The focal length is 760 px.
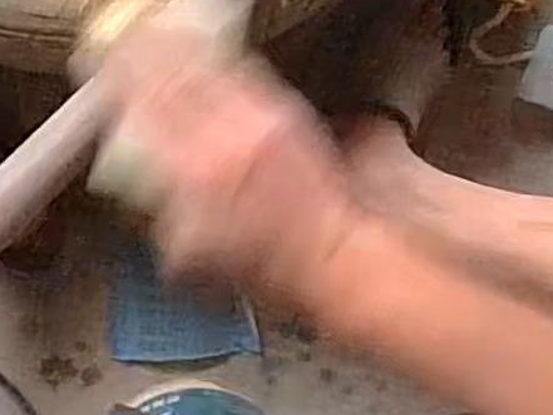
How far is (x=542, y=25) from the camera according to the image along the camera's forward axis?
2.266ft

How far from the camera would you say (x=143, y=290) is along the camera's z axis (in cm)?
67.7

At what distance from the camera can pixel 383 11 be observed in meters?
0.641

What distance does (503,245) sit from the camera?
1.748 ft

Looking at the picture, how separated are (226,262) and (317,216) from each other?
0.050 metres

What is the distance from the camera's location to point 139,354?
68.3cm

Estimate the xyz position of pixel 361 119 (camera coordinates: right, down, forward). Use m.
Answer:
(0.066, -0.071, 0.601)

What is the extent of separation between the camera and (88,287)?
67.4 cm

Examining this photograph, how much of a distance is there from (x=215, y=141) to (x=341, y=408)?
1.384 feet

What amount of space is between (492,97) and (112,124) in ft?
1.425

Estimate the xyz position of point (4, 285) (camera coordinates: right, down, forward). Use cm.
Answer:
(-23.9, 6.6, 65.7)

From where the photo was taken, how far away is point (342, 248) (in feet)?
1.215

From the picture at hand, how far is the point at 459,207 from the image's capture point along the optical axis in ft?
1.810

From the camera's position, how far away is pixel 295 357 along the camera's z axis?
71.3cm

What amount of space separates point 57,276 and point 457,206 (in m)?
0.348

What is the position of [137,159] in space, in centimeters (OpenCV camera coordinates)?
(-6.7, -2.3, 35.6)

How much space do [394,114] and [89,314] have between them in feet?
1.043

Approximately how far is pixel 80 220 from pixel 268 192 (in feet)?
1.127
